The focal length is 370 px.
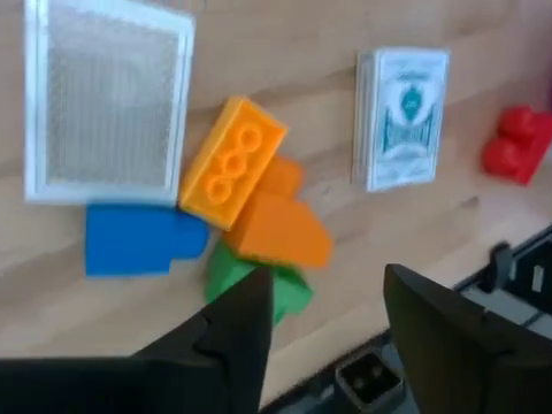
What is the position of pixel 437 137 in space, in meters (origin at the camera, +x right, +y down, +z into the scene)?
(0.118, -0.051, 0.268)

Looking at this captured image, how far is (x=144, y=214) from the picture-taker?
0.593 ft

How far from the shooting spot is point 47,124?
15.9 cm

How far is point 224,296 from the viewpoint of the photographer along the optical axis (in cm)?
8.3

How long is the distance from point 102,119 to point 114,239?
55 mm

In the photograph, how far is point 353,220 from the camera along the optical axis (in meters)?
0.28

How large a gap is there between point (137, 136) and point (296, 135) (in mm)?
98

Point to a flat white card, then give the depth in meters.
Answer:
[105, 104], 0.167 meters

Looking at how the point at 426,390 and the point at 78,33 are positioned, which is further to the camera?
the point at 78,33

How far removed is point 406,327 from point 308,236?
13.9 cm

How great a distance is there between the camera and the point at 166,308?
0.23 m

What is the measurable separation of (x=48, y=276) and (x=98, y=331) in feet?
0.14

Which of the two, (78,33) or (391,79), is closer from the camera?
(78,33)

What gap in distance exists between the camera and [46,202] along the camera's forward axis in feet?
0.61

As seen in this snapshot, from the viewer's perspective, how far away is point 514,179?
0.31 metres

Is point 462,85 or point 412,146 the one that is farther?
point 462,85

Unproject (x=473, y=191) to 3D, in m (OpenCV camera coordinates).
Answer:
(0.182, -0.014, 0.335)

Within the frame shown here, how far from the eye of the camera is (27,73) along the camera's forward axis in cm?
15.2
